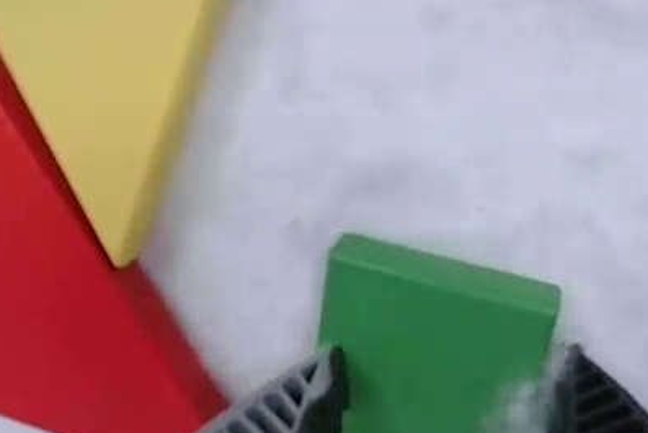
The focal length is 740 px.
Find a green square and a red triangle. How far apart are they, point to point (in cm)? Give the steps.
Green square: at (438, 335), depth ≈ 11.6 cm
Red triangle: at (13, 319), depth ≈ 12.1 cm
Gap across the image ≈ 6.9 cm
Depth gap = 12.1 - 11.6 = 0.5 cm
Total distance = sqrt(gap across the image^2 + depth gap^2) = sqrt(6.9^2 + 0.5^2) = 6.9 cm
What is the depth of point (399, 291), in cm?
11.4
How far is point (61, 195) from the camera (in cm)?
11.2
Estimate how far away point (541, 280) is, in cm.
11.8
